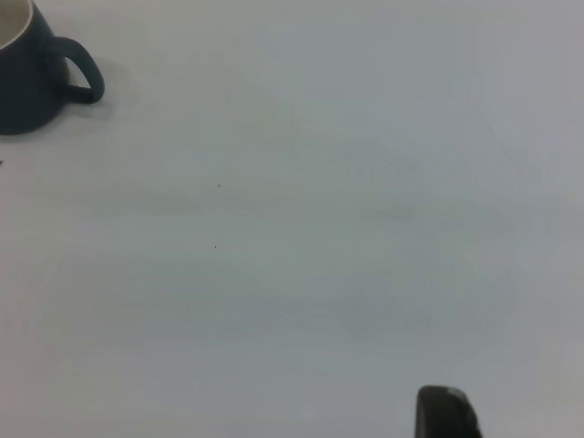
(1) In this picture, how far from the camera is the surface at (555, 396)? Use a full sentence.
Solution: The surface at (555, 396) appears at a camera distance of 46.9 cm.
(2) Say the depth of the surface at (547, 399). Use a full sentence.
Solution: Along the camera's viewing axis, the surface at (547, 399) is 46.9 cm out.
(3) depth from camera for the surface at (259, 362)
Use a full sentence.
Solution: In camera coordinates, the surface at (259, 362) has a depth of 48.6 cm.
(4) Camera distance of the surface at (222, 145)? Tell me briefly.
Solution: The surface at (222, 145) is at a depth of 58.3 cm.
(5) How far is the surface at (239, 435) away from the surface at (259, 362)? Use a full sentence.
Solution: A straight line from the surface at (239, 435) to the surface at (259, 362) would be 5.0 cm long.
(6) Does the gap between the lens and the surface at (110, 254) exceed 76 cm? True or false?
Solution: false
